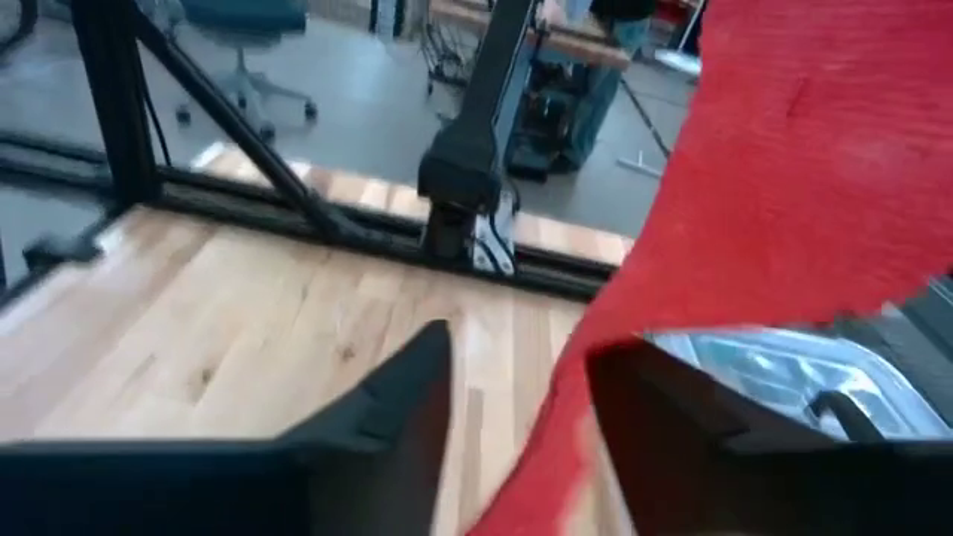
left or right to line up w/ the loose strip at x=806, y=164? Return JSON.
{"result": "right"}
